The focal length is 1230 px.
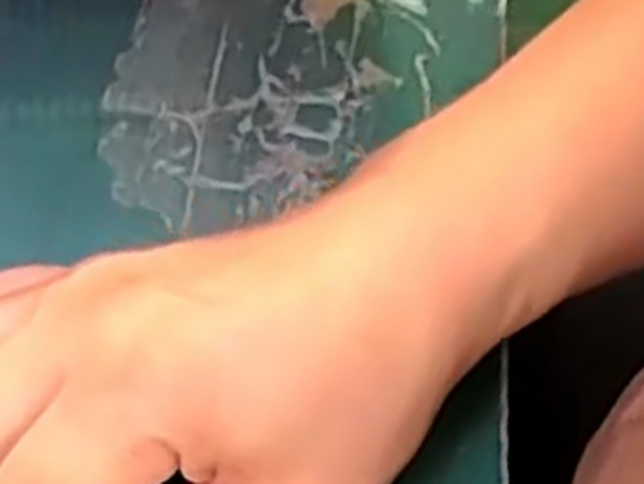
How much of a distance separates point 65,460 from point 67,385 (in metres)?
0.014

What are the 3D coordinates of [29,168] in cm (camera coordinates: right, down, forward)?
(-7.7, -1.9, 32.2)

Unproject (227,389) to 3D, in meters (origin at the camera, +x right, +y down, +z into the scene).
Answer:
(-0.017, 0.027, 0.225)

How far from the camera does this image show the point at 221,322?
8.95 inches

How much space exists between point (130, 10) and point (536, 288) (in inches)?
5.81

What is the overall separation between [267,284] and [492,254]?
47mm

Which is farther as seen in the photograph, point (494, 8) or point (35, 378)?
point (494, 8)

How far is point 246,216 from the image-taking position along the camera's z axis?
0.317 metres

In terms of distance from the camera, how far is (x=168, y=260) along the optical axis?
24.6cm

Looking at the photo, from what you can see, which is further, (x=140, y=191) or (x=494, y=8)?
(x=494, y=8)

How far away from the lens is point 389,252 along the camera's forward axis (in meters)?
0.248

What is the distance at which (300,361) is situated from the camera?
0.231 metres

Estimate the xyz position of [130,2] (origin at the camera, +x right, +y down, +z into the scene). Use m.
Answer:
(-0.053, -0.066, 0.343)

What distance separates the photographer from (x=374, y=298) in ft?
0.790

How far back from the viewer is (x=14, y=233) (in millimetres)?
314

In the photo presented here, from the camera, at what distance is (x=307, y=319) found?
23.4cm

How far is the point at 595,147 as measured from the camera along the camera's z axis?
263 mm

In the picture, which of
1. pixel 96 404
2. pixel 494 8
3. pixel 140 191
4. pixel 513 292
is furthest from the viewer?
pixel 494 8

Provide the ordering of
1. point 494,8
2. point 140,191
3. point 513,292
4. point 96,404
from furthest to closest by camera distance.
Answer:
point 494,8, point 140,191, point 513,292, point 96,404

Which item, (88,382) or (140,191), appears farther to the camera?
(140,191)

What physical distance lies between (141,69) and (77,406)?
5.24 inches
